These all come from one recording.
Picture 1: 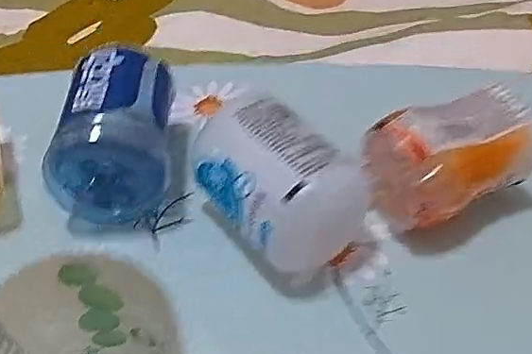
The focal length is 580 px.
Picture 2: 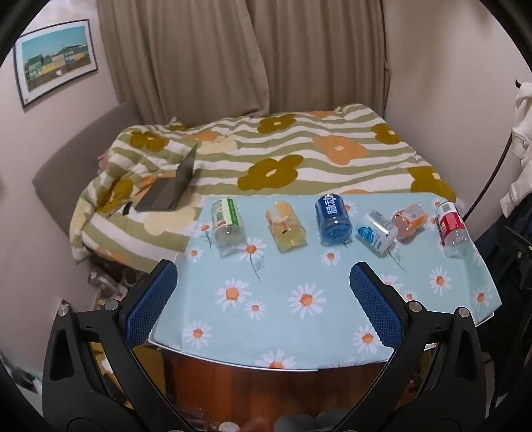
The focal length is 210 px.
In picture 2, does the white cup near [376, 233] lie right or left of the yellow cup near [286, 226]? Right.
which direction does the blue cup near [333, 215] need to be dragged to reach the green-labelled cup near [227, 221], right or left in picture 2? Left.
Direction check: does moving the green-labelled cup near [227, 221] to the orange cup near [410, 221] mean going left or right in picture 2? Right.
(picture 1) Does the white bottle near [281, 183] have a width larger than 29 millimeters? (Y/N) Y.
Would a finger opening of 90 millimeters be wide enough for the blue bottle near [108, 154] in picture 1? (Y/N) Y.
